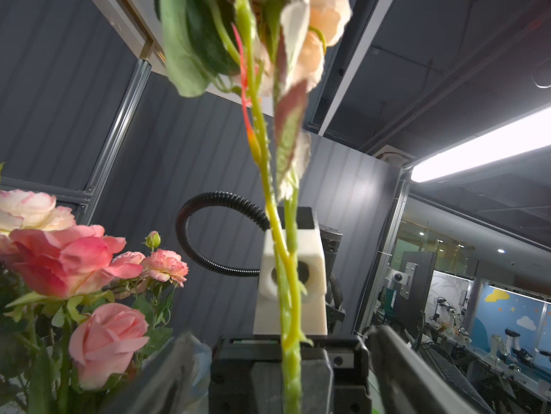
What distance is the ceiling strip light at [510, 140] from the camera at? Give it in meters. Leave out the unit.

0.475

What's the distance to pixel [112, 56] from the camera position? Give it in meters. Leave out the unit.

0.732

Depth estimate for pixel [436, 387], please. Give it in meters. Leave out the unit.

0.062

